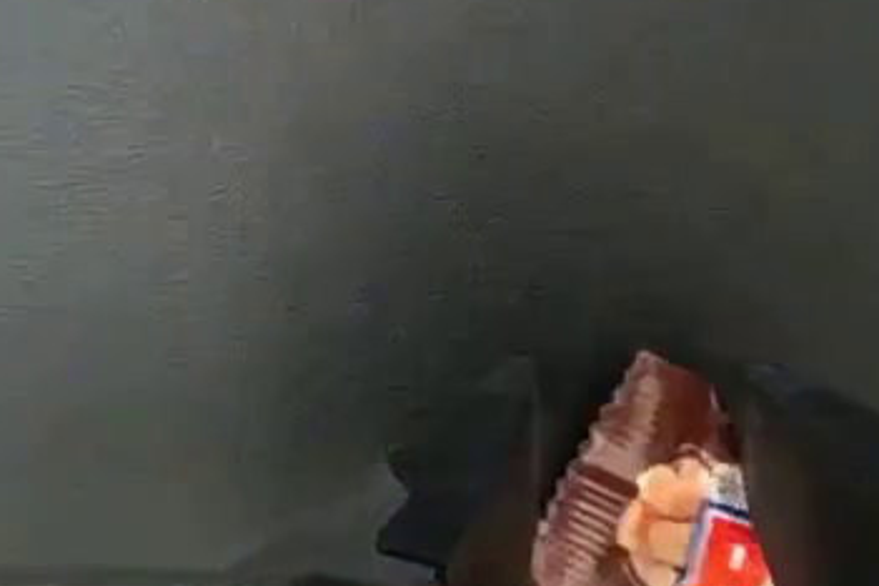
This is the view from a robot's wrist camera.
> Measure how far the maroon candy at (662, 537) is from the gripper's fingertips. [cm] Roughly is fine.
2 cm
